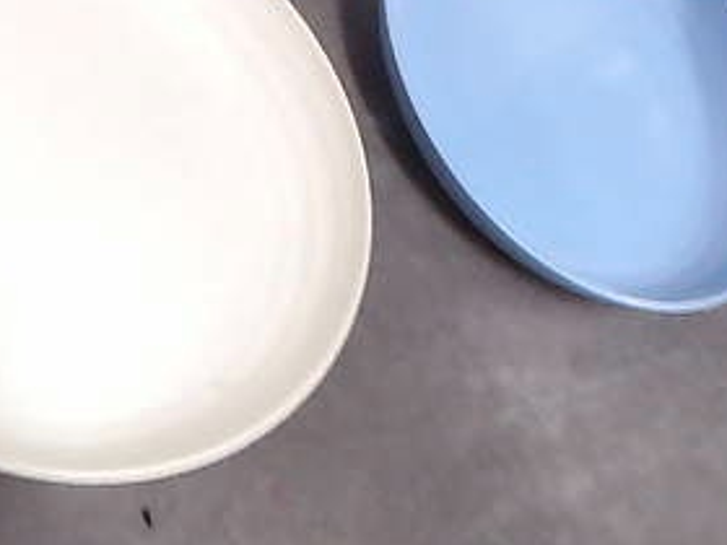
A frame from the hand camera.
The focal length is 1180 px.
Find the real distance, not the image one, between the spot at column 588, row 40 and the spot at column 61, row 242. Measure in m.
It comes to 0.257m.

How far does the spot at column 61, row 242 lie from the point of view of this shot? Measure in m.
About 0.349m.

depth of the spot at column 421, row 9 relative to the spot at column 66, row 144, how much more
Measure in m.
Around 0.093m, I think.

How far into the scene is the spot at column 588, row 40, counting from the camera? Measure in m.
It's roughly 0.508m from the lens.

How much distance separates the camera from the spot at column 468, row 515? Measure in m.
Depth: 0.393m.

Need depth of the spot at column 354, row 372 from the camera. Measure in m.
Estimated at 0.392m.

